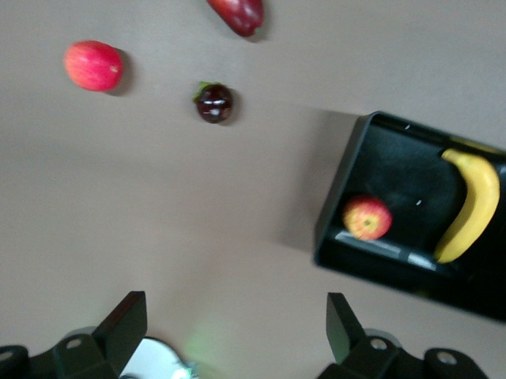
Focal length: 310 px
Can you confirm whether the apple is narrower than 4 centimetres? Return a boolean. false
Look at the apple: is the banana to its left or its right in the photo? right
